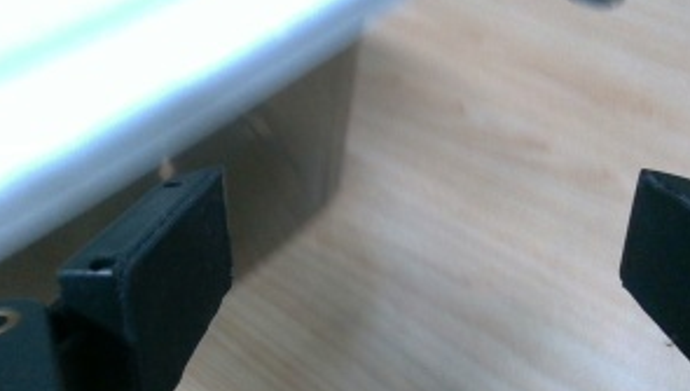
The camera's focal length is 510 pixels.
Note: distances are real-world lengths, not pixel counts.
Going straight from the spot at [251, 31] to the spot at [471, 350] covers 15.2 centimeters.
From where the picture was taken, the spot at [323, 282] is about 22.6 centimeters away.
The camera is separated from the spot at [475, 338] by 21.1 centimeters.
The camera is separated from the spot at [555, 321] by 21.4 centimeters.
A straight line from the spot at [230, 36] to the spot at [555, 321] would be 17.4 centimeters long.
